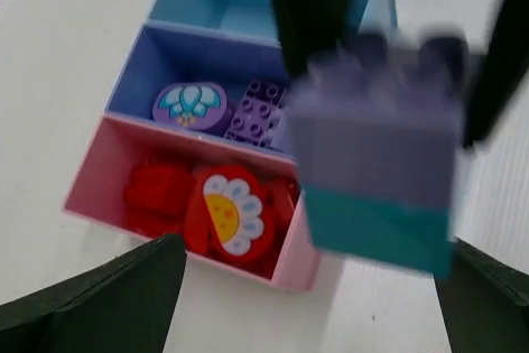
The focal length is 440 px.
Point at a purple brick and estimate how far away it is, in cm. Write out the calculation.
Position in the image: (374, 113)
Endpoints: (286, 115), (462, 124)
Size in pixels = sqrt((462 - 286)^2 + (124 - 115)^2) = 176 px
Real size ≈ 3.0 cm
Depth = focal length * real size / size in pixels = 440 * 3.0 / 176 = 7.5 cm
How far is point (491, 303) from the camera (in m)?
0.096
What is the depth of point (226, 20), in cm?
38.8
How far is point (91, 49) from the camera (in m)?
0.426
